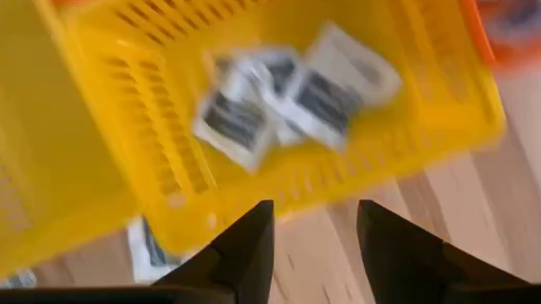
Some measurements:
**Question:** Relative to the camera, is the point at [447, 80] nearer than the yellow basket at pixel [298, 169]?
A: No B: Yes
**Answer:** B

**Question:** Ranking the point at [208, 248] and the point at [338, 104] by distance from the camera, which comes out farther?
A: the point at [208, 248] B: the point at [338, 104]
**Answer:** B

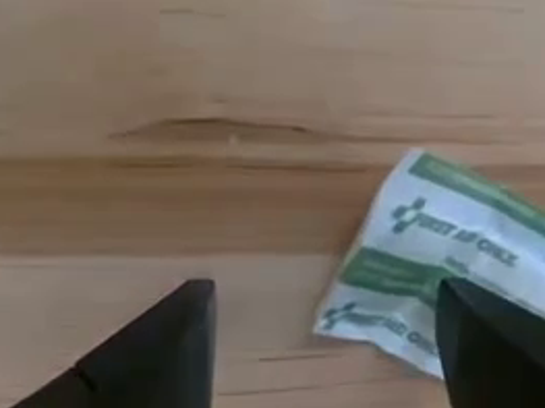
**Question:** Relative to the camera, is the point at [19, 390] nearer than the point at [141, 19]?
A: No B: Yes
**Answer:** A

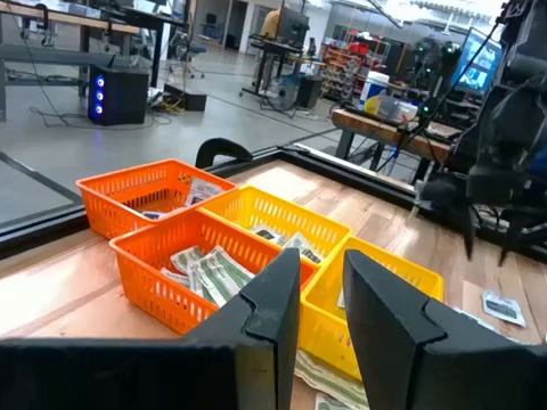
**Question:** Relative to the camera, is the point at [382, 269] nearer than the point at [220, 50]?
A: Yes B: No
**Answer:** A

